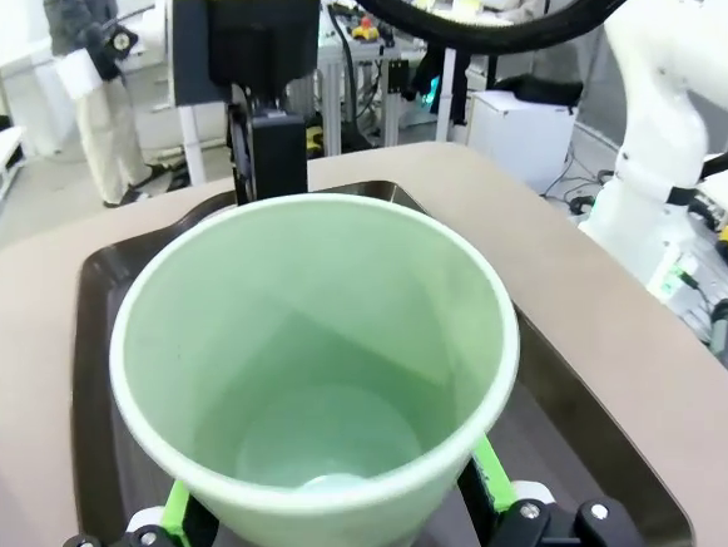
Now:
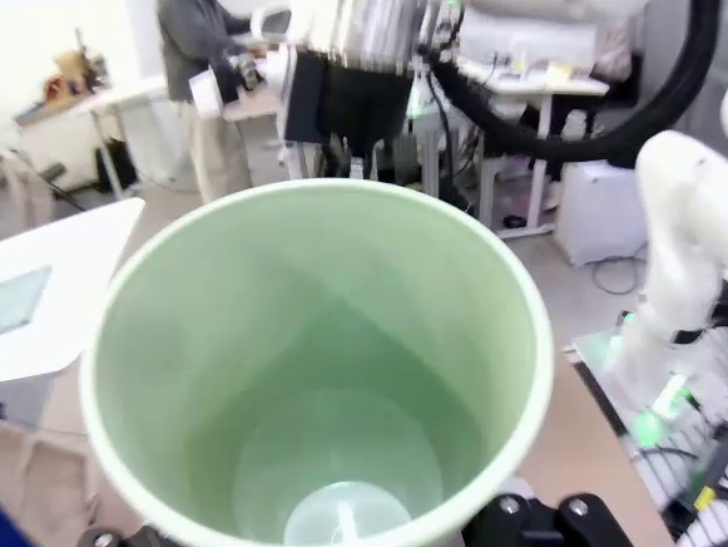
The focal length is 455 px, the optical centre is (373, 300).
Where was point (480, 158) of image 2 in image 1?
[384, 93]
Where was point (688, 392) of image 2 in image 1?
[681, 270]
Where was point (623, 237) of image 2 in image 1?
[539, 169]
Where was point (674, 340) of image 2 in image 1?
[669, 200]
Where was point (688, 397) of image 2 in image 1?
[682, 275]
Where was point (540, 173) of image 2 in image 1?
[445, 115]
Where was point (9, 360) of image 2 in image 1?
out of view
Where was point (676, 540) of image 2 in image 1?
hidden
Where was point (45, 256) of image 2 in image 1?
out of view
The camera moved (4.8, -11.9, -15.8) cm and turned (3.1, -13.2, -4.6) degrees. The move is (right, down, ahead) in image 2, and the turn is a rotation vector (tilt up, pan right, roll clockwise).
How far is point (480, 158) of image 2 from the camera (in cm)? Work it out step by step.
Same point in image 1: (384, 93)
Lens distortion: too large to triangulate
Estimated depth ~ 194.2 cm
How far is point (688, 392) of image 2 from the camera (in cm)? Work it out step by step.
Same point in image 1: (681, 270)
Lens distortion: too large to triangulate
Estimated depth ~ 57.8 cm
